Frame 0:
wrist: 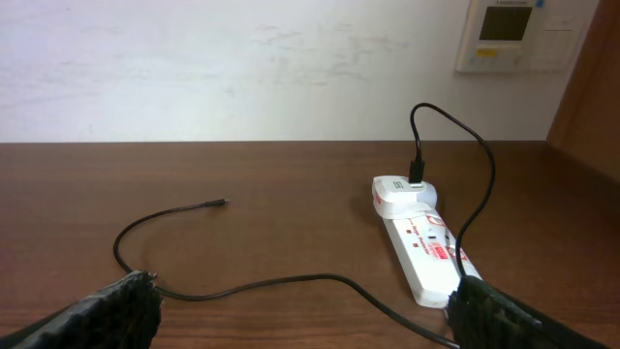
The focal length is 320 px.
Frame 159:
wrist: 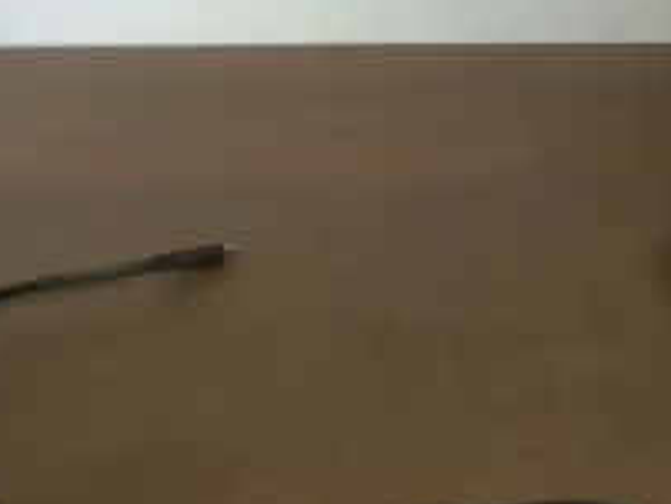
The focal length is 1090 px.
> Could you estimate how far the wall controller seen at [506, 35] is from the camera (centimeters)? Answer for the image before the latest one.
About 54.3 centimetres
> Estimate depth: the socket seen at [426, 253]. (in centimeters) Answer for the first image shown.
About 31.7 centimetres
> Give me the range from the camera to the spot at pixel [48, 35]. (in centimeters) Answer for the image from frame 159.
About 63.6 centimetres
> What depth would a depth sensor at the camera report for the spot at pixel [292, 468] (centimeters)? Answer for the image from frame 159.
About 34.8 centimetres
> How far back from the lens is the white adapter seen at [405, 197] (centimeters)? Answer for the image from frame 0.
About 35.9 centimetres
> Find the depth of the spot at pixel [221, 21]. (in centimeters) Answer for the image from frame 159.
About 62.2 centimetres
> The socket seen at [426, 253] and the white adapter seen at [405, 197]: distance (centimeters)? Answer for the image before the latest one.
About 6.9 centimetres
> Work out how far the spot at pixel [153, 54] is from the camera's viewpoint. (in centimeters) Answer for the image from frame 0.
About 53.3 centimetres
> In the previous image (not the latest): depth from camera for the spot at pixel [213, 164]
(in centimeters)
About 53.5 centimetres
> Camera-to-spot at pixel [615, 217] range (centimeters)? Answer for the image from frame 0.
About 42.2 centimetres
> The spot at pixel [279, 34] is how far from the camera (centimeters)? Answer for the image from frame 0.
About 53.0 centimetres
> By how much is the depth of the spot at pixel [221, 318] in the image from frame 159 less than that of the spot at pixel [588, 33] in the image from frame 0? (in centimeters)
13.7 centimetres
